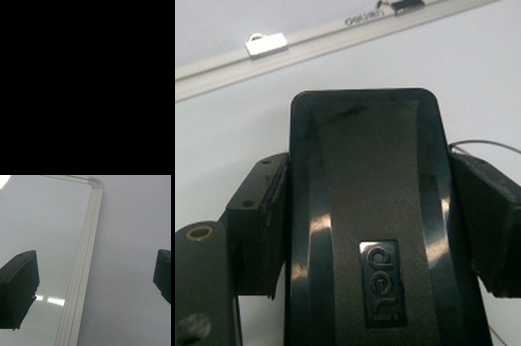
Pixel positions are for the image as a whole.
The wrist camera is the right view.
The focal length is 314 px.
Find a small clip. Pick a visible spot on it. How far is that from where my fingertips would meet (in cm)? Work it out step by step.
Where the fingertips would meet: pixel (364, 178), depth ≈ 11.2 cm
Small clip: pixel (265, 44), depth ≈ 14.4 cm
Forward = object depth − fingertip depth = 14.4 − 11.2 = 3.2 cm
Right of the fingertips ≈ -4.3 cm
Down from the fingertips ≈ -6.2 cm
Distance = √(forward² + right² + down²) = √(3.2² + (-4.3)² + (-6.2)²) = 8.2 cm
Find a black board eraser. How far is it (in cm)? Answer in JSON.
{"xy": [365, 160], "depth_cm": 8.4}
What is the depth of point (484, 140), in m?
0.141
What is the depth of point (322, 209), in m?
0.078
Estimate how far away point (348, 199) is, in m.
0.079
